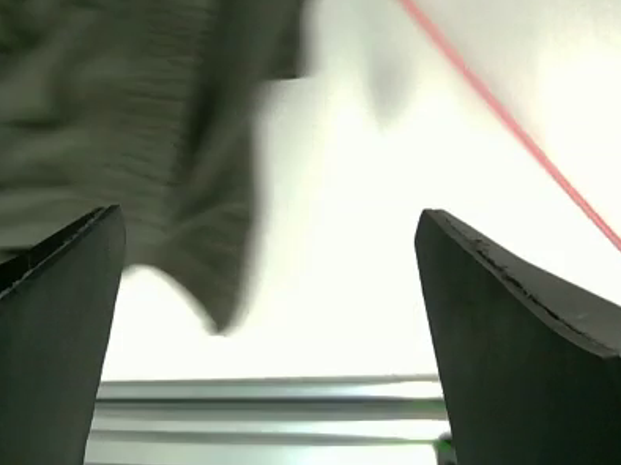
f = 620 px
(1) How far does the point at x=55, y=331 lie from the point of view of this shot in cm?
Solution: 10.7
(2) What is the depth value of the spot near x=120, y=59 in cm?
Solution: 35.4
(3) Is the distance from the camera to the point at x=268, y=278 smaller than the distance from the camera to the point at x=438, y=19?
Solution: no
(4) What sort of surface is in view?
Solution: A bright white surface
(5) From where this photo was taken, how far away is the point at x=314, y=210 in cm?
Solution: 38.7
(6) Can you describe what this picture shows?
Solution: Two dark gripper fingers reach over a bright white surface with a crumpled dark green-grey cloth at the upper left, a thin red line at the upper right and metallic-looking bars along the bottom.
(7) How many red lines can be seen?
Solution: There is one red line.
